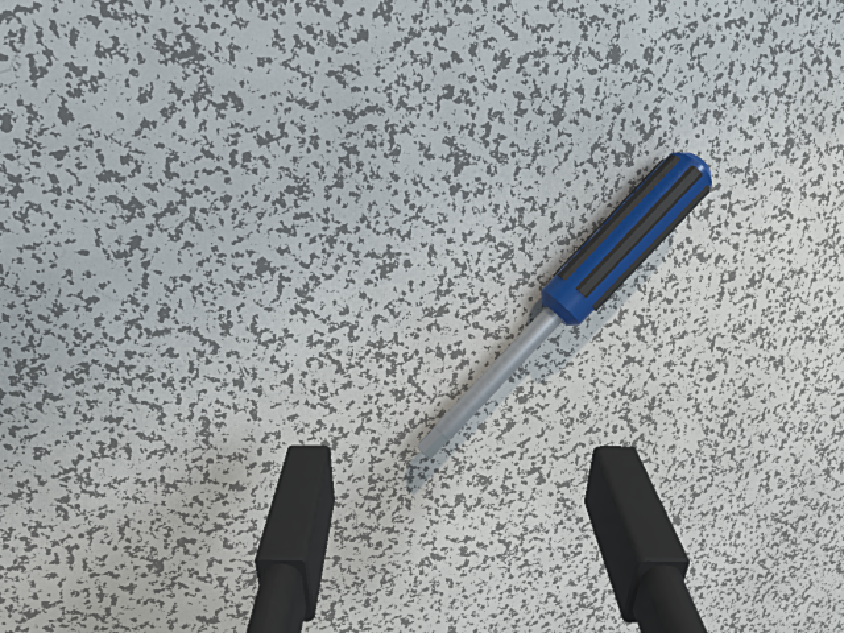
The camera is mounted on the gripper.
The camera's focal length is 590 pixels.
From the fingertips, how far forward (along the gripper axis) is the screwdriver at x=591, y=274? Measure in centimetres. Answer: 7.0 centimetres
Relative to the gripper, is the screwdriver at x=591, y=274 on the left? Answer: no
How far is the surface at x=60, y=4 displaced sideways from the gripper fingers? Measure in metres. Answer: left 0.101 metres
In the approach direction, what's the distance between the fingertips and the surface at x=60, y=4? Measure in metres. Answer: 0.059 metres
